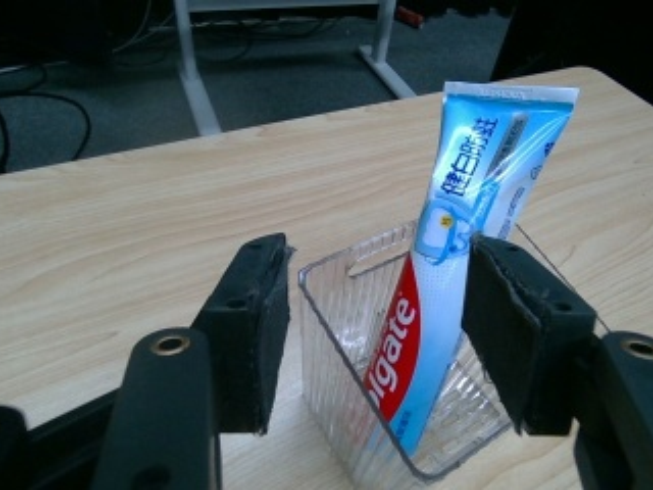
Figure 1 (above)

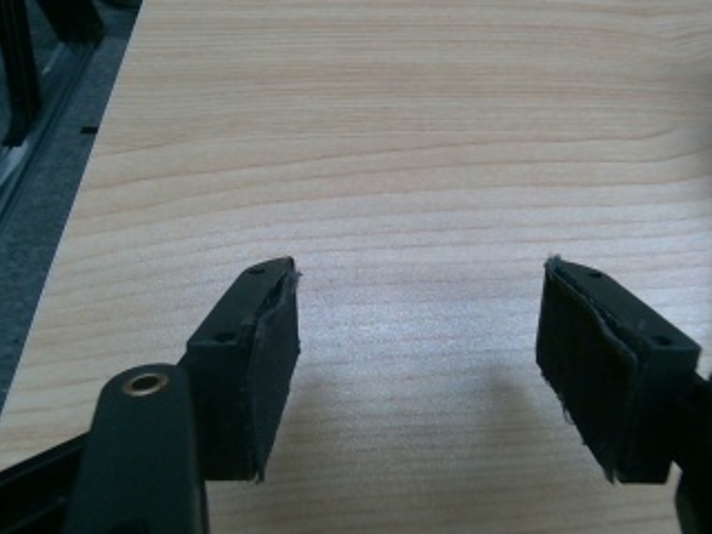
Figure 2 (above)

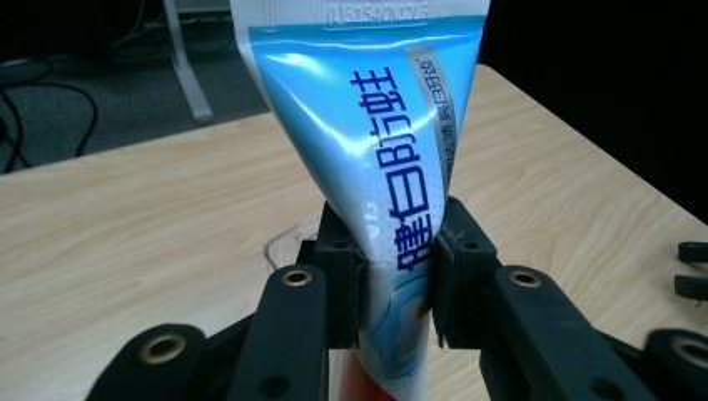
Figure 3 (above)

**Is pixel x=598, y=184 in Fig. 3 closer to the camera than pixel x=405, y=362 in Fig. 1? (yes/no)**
no

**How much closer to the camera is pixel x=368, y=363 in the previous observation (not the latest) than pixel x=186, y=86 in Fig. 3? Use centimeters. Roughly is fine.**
134

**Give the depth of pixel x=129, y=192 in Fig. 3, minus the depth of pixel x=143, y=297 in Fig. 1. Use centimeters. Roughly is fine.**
7

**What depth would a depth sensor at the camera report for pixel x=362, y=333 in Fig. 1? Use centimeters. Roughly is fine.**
24

